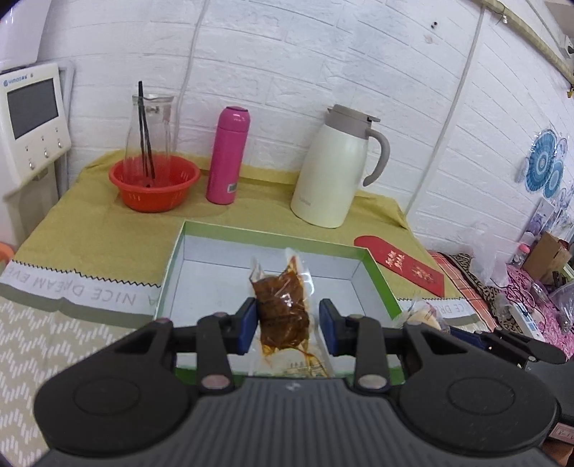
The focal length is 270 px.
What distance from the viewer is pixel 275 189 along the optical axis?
64.1 cm

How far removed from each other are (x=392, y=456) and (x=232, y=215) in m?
0.520

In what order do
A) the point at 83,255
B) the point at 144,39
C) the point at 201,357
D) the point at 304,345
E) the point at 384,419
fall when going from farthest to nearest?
the point at 144,39 > the point at 83,255 > the point at 304,345 > the point at 201,357 > the point at 384,419

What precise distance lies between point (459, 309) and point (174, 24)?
0.838 metres

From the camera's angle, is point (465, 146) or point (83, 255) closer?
point (83, 255)

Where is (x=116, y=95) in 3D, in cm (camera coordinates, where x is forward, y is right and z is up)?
(42.8, -39.8, 31.8)

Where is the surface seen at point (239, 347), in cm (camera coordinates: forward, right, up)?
(9.6, -2.2, -4.2)

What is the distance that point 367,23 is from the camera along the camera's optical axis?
445 mm

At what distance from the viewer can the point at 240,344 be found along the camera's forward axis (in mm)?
96

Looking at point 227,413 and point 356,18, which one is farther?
point 356,18

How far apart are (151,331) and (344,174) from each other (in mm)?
504

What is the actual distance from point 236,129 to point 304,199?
8.26 inches

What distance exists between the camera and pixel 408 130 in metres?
0.626

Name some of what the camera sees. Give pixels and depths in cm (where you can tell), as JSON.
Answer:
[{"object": "red basket", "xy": [154, 187]}, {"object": "green box", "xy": [380, 277], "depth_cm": 36.8}, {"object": "pink bottle", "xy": [228, 156], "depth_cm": 49.6}, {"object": "cream jug", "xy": [334, 169], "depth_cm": 53.0}]

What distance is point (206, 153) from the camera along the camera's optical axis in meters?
0.566

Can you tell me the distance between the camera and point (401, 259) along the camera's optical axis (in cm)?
56.2

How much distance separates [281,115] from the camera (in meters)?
0.552

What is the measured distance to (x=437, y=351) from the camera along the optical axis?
3.10 inches
